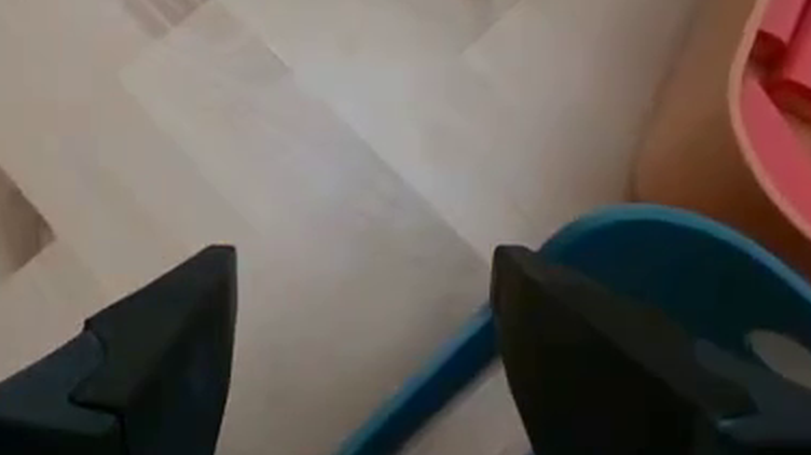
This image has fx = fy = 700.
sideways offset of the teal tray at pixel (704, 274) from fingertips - Right 77 mm.
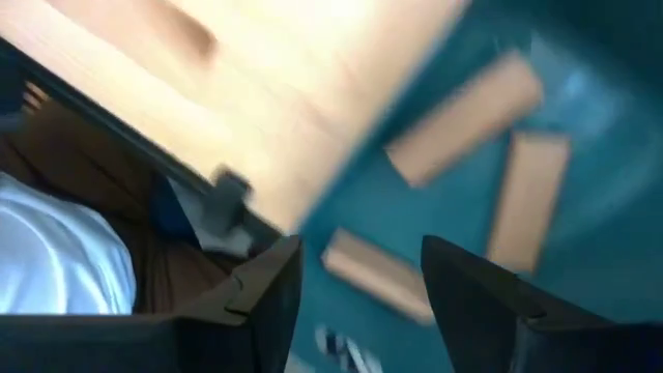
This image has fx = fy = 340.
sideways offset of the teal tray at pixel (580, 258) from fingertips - Right 118 mm.
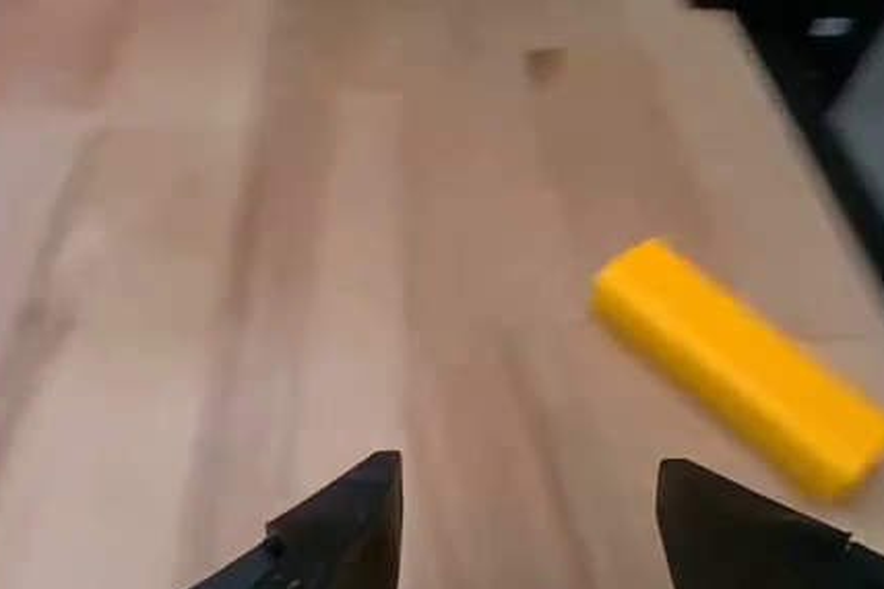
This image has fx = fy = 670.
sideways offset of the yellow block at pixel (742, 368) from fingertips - Right 54 mm.
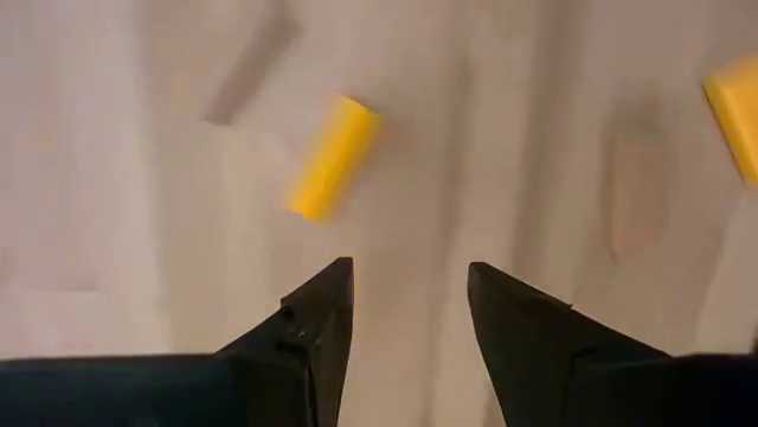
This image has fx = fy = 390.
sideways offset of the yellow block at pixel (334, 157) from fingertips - Left 39 mm.
